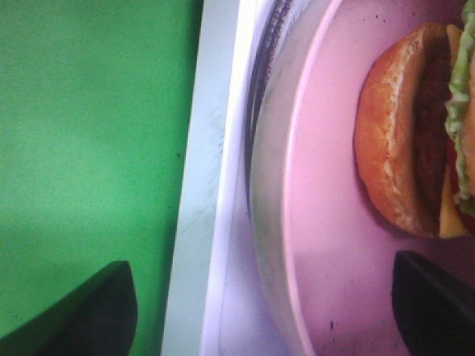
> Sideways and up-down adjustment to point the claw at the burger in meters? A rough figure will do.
right by 0.08, up by 0.03
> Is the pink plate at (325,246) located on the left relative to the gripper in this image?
No
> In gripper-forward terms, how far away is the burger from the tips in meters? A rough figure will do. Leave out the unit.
0.07
